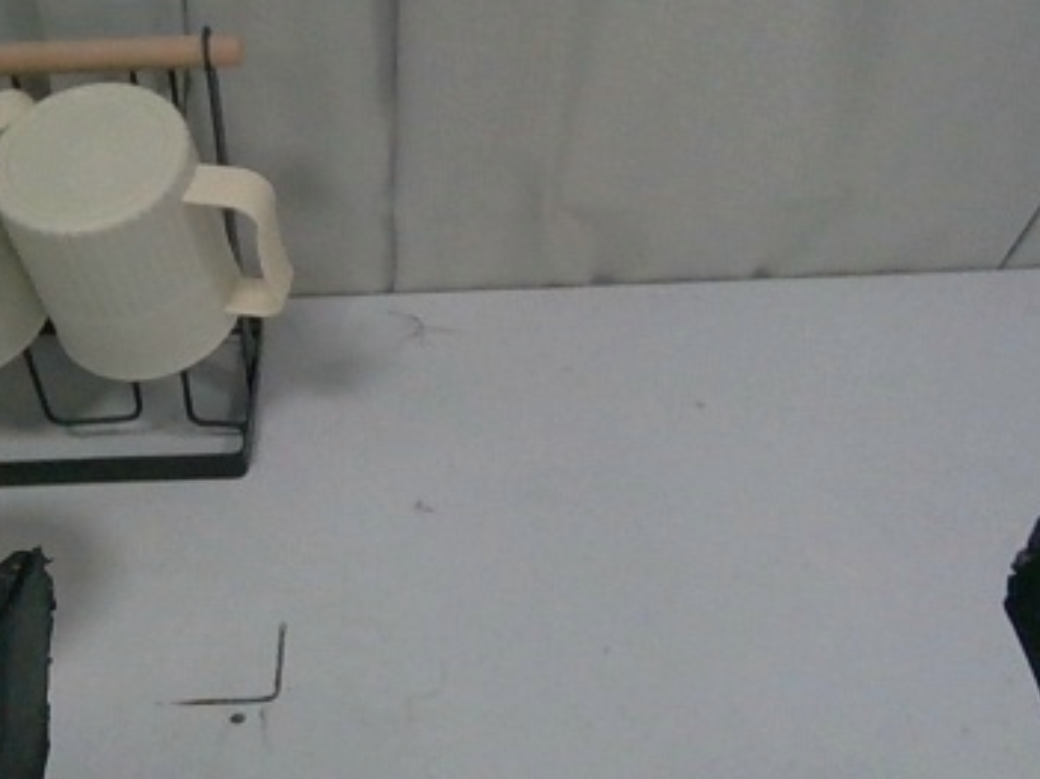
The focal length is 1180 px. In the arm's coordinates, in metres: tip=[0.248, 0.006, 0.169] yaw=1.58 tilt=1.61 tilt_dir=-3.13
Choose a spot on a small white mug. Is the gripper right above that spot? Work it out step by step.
Small white mug: pixel (108, 202)
Where the gripper would land: below the picture
Offset right in the picture ~ -0.112 m
Offset up in the picture ~ 0.308 m
Picture right, in the arm's axes = (cos(yaw), sin(yaw)) = (cos(1.58), sin(1.58)) = (-0.009, 1.000)
Picture up, in the arm's axes = (-sin(yaw), cos(yaw)) = (-1.000, -0.009)
Move = offset right * picture right + offset up * picture up = -0.112 * (-0.009, 1.000) + 0.308 * (-1.000, -0.009) = (-0.307, -0.115) m
Target = tip + move = (0.248, 0.006) + (-0.307, -0.115) = (-0.059, -0.109) m
Distance to move = sqrt((-0.307)**2 + (-0.115)**2) = 0.328 m
Lined up (within 0.02 m)? 0.328 >= 0.02, so no
